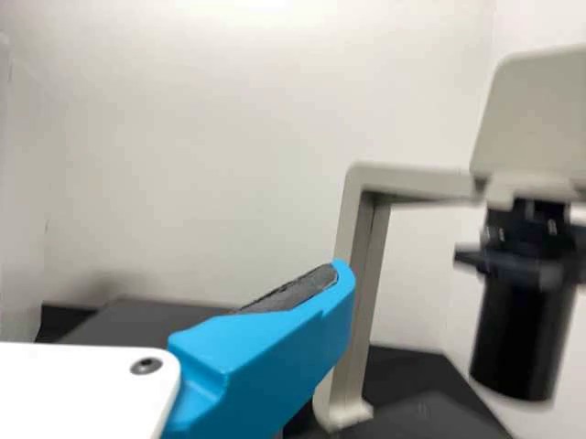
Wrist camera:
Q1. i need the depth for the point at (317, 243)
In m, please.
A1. approximately 0.924 metres

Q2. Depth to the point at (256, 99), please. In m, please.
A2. approximately 0.899 metres

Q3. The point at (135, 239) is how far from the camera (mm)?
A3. approximately 936 millimetres

